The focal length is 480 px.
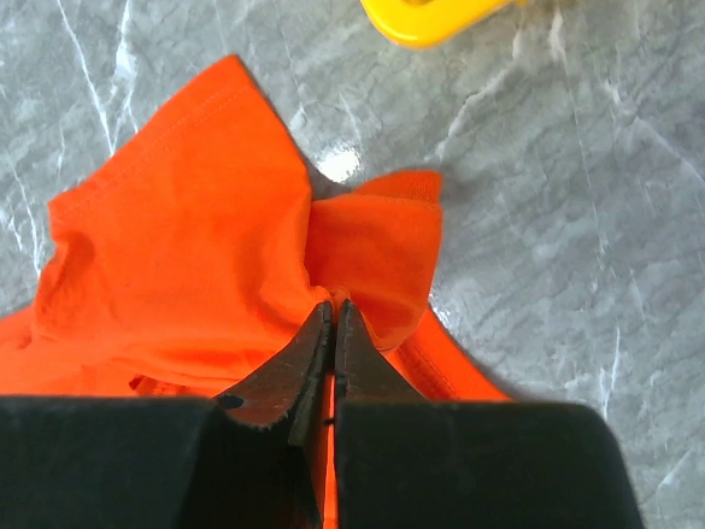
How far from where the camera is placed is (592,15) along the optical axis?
0.626 ft

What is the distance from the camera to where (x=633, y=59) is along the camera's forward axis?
19.1 centimetres

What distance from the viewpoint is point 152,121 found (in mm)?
255

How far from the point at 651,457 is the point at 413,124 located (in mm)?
201

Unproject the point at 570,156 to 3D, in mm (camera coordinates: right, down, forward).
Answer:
(96, -48, 207)

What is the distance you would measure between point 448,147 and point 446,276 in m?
0.063

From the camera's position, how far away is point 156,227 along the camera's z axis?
26.3 cm

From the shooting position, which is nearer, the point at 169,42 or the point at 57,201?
the point at 169,42

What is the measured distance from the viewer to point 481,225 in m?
0.225

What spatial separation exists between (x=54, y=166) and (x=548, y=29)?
28.0cm

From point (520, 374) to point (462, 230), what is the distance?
0.261 ft

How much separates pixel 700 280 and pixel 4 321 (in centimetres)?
40.9

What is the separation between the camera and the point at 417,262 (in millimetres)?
221

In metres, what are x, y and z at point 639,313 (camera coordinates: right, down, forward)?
(0.132, 0.023, 0.217)

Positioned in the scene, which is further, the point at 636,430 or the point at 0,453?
the point at 636,430

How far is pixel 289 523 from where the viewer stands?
67 millimetres

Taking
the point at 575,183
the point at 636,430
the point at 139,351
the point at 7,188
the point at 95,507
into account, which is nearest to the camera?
the point at 95,507

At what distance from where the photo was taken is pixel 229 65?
0.235 metres

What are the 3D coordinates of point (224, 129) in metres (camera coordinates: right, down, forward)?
(-0.066, -0.070, 0.243)

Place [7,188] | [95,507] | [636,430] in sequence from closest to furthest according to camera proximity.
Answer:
[95,507]
[636,430]
[7,188]

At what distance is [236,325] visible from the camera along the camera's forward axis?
0.771 ft
